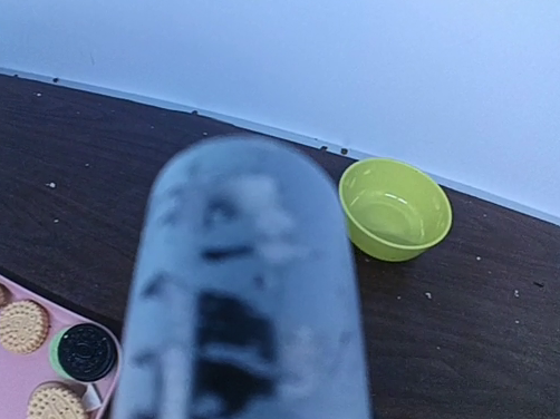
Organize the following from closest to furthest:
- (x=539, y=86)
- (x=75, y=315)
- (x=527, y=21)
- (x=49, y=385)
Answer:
(x=49, y=385)
(x=75, y=315)
(x=527, y=21)
(x=539, y=86)

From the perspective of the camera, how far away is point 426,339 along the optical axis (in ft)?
1.01

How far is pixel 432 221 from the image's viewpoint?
1.161 feet

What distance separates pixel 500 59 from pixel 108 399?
0.48m

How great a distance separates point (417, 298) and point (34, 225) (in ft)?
1.27

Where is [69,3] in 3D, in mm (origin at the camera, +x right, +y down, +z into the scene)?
(-299, -292, 425)

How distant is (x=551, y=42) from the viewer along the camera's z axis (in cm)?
30.3

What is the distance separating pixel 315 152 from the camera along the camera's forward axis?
449 mm

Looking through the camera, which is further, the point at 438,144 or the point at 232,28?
the point at 438,144

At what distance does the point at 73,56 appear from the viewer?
49.2cm

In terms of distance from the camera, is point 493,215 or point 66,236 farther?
point 493,215

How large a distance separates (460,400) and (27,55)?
76.6 centimetres

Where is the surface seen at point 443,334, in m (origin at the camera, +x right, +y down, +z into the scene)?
(0.149, 0.115, 0.311)

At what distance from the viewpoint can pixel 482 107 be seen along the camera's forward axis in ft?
1.27

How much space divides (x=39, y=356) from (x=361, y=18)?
1.450ft

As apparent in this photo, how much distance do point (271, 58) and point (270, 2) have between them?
0.07m

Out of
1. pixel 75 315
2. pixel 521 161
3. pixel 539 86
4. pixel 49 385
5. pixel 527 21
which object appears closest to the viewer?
pixel 49 385

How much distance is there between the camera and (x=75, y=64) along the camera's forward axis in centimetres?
50.4

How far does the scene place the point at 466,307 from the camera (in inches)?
13.06

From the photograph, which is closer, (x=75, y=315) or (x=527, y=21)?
(x=75, y=315)

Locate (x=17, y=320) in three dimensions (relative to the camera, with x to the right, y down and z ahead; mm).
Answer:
(-218, 95, 254)

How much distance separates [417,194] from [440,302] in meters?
0.11

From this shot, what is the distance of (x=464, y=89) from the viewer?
379 mm
